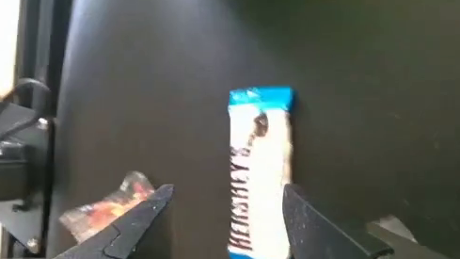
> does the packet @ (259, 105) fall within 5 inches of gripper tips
yes
